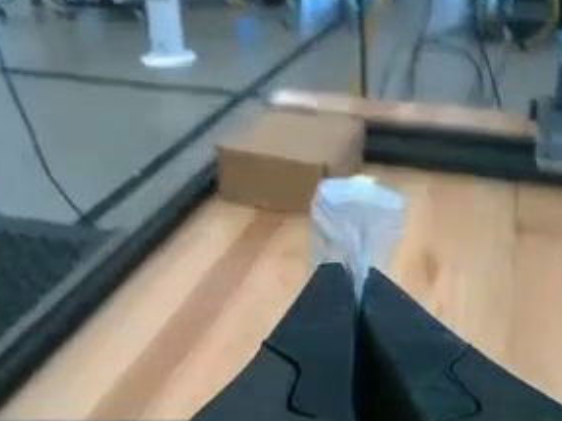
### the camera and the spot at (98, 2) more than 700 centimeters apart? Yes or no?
No.

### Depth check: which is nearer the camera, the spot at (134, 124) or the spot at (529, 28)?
The spot at (134, 124).

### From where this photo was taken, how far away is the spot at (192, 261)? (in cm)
Approximately 50.1 centimeters.

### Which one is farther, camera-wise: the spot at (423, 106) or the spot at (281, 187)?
The spot at (423, 106).

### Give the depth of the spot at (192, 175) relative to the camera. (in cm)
Approximately 58.3 centimeters.

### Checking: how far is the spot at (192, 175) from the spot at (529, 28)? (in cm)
Approximately 332.3 centimeters.

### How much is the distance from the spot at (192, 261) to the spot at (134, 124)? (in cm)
Approximately 228.6 centimeters.

